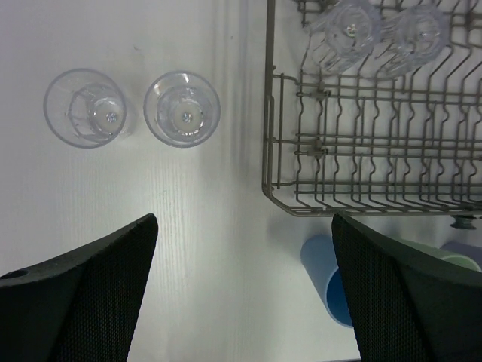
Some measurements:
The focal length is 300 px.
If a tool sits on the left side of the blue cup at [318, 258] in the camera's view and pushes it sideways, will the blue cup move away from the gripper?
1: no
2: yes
2
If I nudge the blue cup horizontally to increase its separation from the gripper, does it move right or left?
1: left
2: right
2
